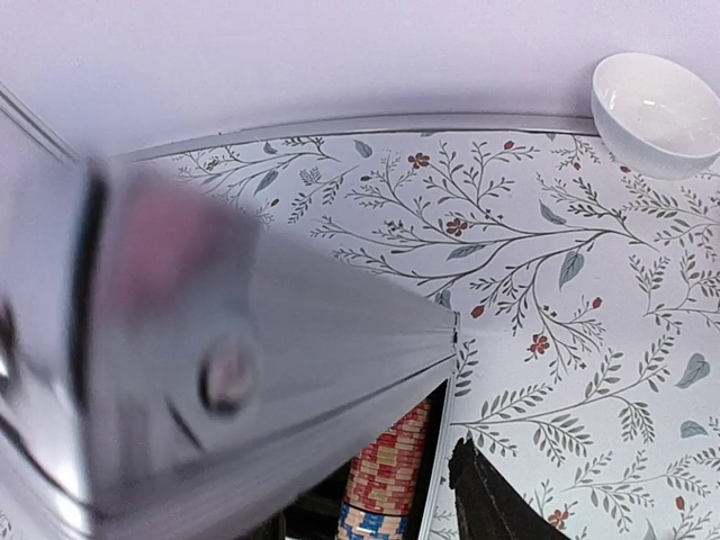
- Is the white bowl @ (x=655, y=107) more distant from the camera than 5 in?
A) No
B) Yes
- B)
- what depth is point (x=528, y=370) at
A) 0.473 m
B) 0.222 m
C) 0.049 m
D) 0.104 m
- B)
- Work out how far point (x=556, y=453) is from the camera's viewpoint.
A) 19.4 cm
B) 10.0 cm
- A)
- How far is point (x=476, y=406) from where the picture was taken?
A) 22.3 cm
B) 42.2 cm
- A)
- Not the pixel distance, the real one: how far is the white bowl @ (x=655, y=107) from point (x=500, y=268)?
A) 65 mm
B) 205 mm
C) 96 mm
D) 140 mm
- B)
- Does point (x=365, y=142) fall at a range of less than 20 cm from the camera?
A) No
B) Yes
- A)
